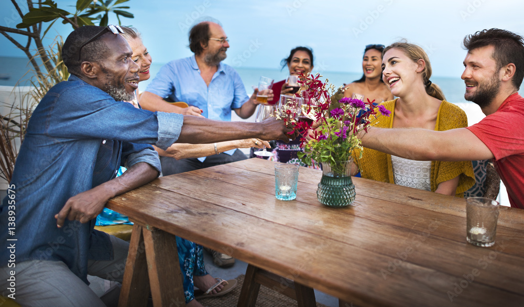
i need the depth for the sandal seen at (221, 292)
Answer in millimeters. I'd estimate 1828 mm.
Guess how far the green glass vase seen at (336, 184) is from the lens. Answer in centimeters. Roughly 124.9 cm from the viewpoint.
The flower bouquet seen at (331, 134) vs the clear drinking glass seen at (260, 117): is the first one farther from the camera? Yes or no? no
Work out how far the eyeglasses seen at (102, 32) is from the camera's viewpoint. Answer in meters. I'd say 1.356 m.
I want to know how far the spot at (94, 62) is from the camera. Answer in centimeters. Its depth is about 135.9 cm.
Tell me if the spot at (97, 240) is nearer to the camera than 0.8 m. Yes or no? no
